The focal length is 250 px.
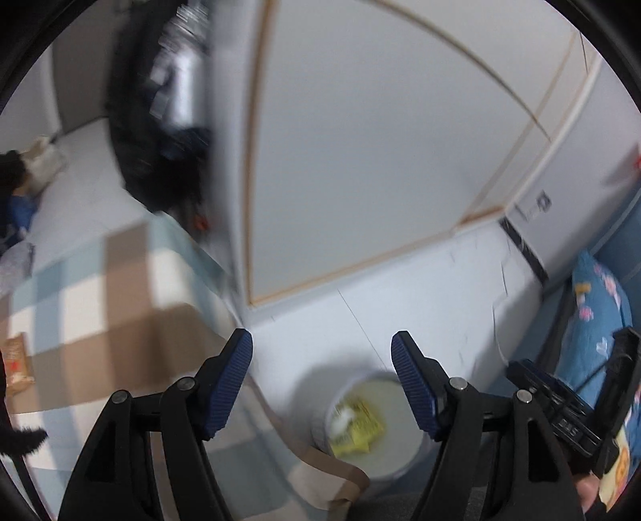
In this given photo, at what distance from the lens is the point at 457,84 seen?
24.4 cm

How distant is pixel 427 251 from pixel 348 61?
0.882 m

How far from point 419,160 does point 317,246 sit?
249mm

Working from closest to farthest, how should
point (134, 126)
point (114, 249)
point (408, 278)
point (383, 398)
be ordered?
point (114, 249) → point (134, 126) → point (383, 398) → point (408, 278)

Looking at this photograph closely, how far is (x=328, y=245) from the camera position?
0.481m

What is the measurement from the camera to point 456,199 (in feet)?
2.042

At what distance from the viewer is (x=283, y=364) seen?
59.3 centimetres

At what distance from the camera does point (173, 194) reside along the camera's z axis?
14.46 inches

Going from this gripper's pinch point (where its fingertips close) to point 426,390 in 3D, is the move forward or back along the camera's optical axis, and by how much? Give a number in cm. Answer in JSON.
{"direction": "back", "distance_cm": 5.8}

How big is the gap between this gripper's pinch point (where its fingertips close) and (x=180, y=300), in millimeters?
139

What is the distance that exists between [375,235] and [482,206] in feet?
2.323

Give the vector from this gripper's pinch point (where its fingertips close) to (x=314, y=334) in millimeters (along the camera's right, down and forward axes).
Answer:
(-15, 131, 526)

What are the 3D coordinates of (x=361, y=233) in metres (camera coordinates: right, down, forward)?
(0.089, -0.084, 0.512)

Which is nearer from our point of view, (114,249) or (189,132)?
(114,249)

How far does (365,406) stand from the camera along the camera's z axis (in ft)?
1.756

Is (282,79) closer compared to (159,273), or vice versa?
(282,79)

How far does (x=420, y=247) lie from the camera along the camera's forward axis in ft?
2.694

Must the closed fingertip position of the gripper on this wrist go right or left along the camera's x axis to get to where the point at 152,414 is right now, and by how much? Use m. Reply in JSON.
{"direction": "left", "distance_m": 0.056}

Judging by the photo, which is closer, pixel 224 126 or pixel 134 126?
pixel 224 126

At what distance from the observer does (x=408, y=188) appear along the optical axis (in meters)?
0.444

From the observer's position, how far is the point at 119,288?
0.598ft

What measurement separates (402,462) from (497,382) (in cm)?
55.2

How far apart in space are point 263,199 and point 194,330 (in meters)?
0.181

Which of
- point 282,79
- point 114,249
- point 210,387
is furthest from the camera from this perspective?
point 114,249

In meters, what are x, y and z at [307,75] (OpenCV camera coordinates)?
(-0.012, -0.185, 0.176)

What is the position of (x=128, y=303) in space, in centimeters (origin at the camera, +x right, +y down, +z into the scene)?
(-17.8, 2.8, 17.8)

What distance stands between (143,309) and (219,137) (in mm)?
210
